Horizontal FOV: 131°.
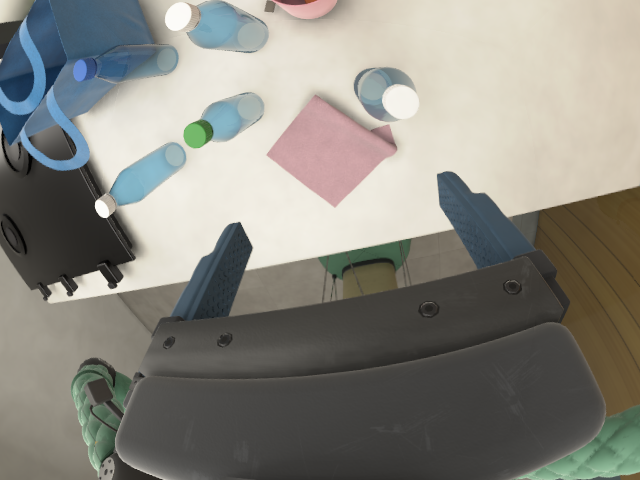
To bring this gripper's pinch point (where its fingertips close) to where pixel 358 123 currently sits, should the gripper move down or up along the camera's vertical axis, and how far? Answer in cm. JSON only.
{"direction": "up", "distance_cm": 19.0}

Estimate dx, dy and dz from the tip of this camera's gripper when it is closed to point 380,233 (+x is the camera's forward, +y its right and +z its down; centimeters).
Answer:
(45.7, 12.3, 0.1)

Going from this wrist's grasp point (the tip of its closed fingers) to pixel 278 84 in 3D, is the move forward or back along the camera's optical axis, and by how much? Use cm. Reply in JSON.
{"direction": "forward", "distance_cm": 29.4}

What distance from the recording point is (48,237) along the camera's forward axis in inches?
25.35

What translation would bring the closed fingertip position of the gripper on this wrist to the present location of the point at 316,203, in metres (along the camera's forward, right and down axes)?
(0.427, -0.017, -0.061)

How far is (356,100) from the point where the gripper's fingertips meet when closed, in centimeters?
38.6

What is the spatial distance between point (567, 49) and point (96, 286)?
1.562 meters

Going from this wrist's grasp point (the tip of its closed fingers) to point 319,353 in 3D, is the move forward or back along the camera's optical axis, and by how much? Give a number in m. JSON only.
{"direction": "back", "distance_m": 0.095}

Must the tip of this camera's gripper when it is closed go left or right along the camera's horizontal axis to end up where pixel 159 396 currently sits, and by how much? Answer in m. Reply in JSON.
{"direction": "left", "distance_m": 0.050}

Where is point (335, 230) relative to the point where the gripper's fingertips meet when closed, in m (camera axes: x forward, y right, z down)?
(0.462, 0.024, -0.006)

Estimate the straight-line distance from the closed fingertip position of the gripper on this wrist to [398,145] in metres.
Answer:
0.405

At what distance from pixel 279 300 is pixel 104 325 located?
67.10 inches

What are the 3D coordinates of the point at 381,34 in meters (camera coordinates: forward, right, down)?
(0.381, 0.105, -0.350)

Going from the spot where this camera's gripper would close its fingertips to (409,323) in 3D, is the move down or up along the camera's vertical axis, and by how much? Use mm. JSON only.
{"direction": "down", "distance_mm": 33}

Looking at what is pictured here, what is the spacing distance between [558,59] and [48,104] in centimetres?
90.1

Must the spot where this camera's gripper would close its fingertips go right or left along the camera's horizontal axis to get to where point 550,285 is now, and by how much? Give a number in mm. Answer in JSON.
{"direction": "right", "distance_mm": 56}

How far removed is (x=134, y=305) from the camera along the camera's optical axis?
226.7 centimetres

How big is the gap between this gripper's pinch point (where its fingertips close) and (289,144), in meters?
0.401

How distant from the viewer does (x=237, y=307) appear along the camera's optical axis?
2094 mm

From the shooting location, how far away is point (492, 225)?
8.9 cm
